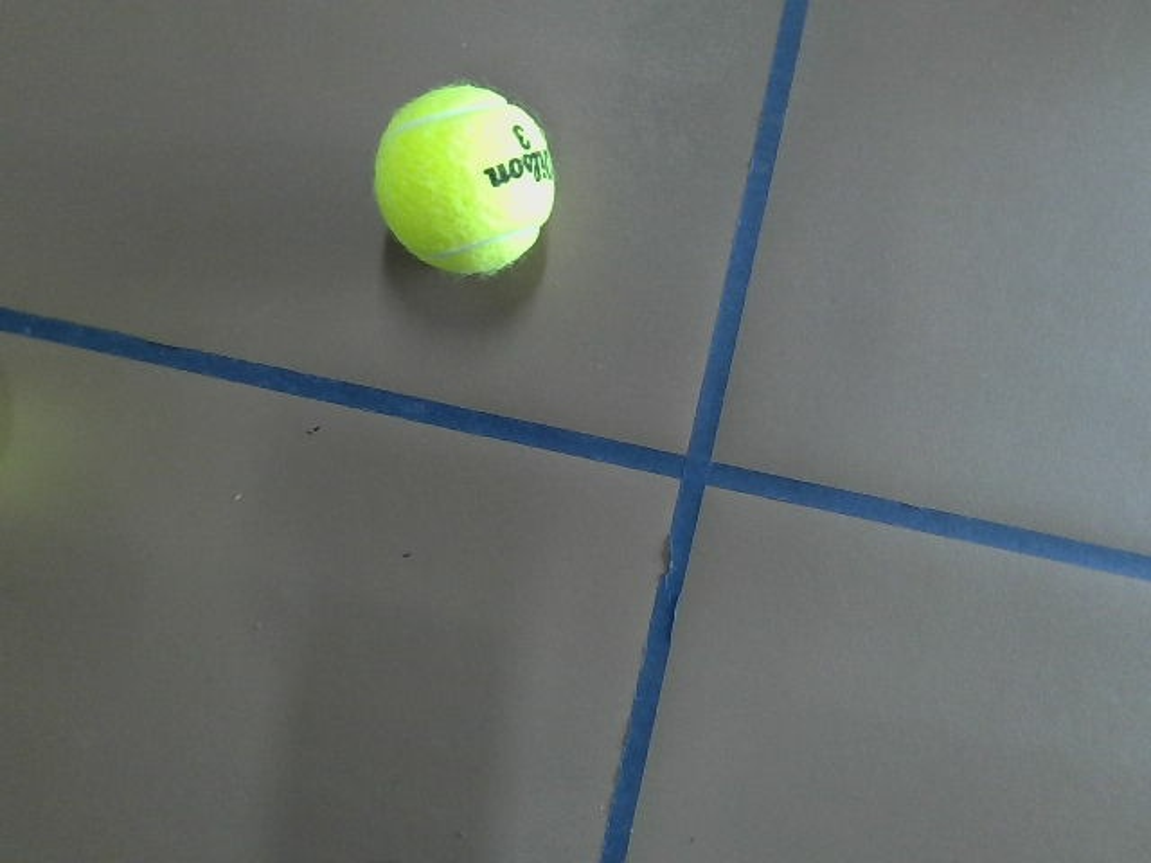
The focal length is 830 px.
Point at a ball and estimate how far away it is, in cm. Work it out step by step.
Position in the image: (464, 178)
Opposite edges: (381, 137), (546, 219)
Apparent span = √((546 − 381)² + (219 − 137)²) = 184 px
Physical span ≈ 6.6 cm
Depth = focal length × physical span ÷ apparent span = 830 × 6.6 ÷ 184 = 29.8 cm
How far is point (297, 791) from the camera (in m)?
0.342
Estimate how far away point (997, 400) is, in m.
0.346
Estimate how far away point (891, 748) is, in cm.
33.9
